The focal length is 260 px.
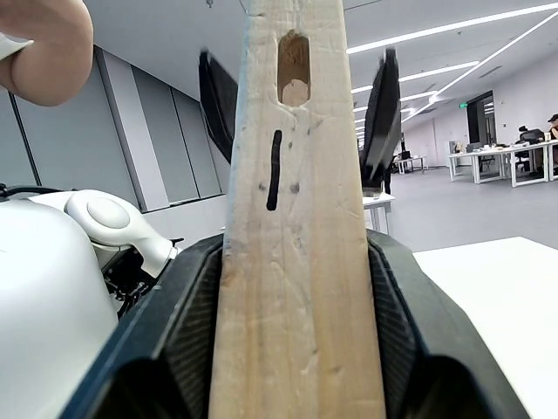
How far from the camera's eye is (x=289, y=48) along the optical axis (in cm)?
9.6

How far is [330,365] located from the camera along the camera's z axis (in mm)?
63

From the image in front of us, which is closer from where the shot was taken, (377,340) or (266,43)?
(377,340)

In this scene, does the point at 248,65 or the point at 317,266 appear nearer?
the point at 317,266

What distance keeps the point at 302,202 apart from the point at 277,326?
3.4cm

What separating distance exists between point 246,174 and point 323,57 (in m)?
0.050

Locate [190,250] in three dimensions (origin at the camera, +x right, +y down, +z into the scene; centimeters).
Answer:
(-2.9, 0.8, 7.8)

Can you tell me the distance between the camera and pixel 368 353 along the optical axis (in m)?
0.063

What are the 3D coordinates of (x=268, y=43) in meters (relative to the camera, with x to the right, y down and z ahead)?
(-0.007, -0.064, 0.095)

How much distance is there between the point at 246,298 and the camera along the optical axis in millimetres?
71

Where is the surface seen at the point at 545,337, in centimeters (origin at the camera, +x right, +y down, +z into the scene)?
(38.3, 17.2, 38.7)

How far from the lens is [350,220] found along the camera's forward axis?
0.244ft

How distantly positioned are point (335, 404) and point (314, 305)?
0.072ft

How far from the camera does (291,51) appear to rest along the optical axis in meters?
0.096

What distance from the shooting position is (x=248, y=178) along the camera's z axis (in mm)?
82

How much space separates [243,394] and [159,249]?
0.309 metres

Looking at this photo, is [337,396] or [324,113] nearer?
[337,396]

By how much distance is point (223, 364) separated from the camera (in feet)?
0.217

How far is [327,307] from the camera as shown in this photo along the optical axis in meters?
0.067

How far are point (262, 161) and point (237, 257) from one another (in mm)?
30
